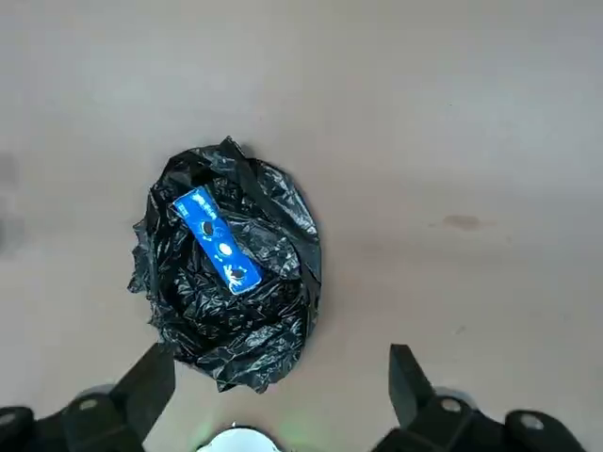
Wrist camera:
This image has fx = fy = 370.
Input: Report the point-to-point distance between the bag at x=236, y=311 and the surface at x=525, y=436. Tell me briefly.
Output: I'd say 598 millimetres.
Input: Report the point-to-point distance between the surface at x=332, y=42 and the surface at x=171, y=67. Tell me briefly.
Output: I'd say 249 millimetres.
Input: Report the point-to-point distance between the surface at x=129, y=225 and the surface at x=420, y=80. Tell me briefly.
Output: I'd say 534 millimetres.
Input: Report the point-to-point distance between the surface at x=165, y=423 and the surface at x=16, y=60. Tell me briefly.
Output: I'd say 690 millimetres.
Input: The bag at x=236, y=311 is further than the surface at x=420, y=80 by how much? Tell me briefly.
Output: 86 millimetres, approximately.
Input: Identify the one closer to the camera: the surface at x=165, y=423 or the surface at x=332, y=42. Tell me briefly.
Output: the surface at x=332, y=42
